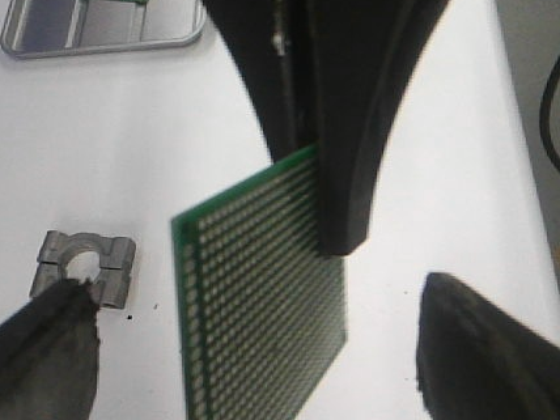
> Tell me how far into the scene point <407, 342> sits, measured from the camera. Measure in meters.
approx. 0.317 m
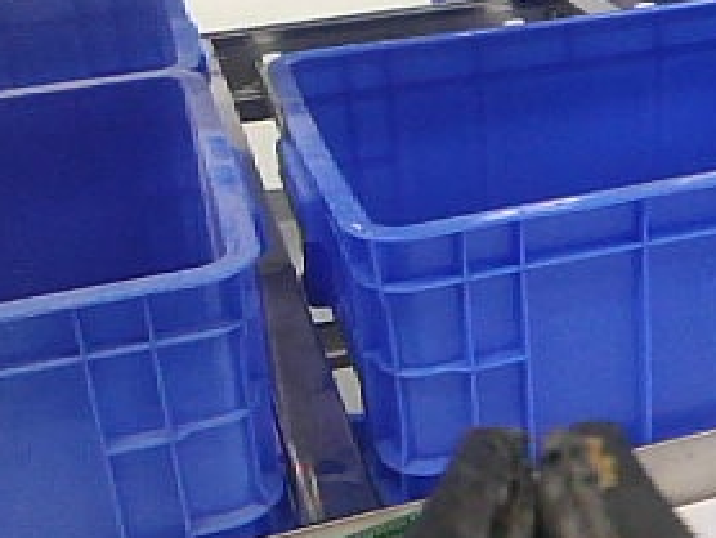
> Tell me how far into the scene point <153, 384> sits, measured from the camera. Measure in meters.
approx. 0.586 m
